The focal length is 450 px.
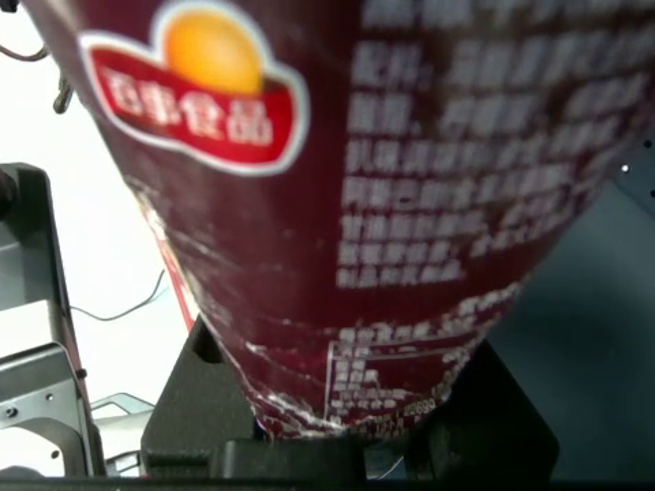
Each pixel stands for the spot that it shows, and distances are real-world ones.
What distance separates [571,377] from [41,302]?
45.0cm

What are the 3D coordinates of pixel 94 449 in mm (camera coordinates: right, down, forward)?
(-212, 187, 387)

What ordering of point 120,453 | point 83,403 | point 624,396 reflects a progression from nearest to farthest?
point 624,396 → point 83,403 → point 120,453

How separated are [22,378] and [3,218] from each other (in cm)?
18.7

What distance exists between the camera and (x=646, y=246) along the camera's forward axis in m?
0.305

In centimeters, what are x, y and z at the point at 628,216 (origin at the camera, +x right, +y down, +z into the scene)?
(20.0, -2.0, 31.7)

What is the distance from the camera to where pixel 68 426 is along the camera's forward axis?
383 millimetres

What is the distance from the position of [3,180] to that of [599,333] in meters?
0.561

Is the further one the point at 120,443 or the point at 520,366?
the point at 120,443

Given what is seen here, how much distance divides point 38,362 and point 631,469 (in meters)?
0.450

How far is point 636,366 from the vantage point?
0.262 metres

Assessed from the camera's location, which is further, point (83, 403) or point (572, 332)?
point (83, 403)

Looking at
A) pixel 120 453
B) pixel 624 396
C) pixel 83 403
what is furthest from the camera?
pixel 120 453

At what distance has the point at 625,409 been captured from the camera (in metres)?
0.249

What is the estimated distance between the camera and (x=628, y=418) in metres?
0.247

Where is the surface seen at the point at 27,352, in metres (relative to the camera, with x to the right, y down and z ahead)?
(-0.280, 0.100, 0.390)

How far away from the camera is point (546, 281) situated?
29.2cm

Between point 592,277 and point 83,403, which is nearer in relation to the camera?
point 592,277

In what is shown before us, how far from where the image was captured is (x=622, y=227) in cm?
31.3

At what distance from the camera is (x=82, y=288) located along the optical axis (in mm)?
1244

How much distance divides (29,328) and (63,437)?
0.110 meters

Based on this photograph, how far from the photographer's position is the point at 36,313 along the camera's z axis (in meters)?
0.413

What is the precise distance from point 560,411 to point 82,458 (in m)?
0.367
